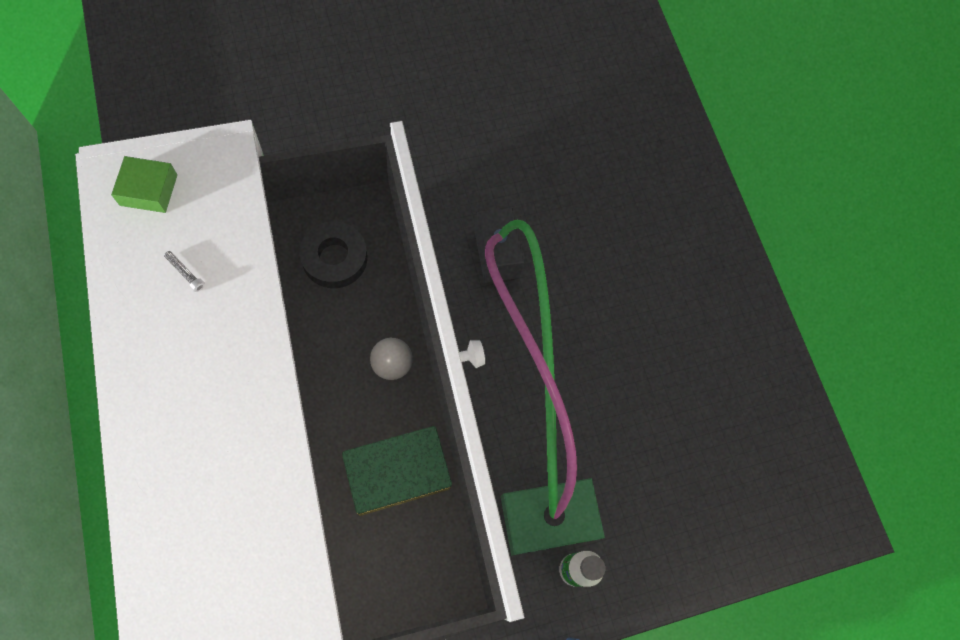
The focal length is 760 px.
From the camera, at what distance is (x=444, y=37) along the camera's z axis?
1375 mm

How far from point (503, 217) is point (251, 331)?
0.593m

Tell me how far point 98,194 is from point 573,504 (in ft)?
2.352

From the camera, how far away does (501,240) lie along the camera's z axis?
3.847ft

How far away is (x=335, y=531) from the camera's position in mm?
734

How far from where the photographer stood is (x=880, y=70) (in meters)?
2.229

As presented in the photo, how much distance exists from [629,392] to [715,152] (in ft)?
1.547

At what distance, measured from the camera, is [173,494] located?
2.055 ft

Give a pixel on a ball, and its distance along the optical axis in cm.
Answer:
(391,358), 75.1 cm

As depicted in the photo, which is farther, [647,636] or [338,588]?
[647,636]

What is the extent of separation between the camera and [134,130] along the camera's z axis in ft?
4.153

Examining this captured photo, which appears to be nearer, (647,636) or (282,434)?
(282,434)

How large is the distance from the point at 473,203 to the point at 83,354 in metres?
1.080

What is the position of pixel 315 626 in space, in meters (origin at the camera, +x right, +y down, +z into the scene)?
(-0.130, 0.242, 0.602)

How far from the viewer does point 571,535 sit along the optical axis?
41.82 inches

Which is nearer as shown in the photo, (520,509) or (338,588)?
(338,588)

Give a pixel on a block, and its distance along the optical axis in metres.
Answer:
(144, 184), 0.692 metres

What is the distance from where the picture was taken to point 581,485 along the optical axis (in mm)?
1086

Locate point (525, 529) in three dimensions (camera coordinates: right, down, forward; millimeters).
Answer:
(63, 291, 1060)
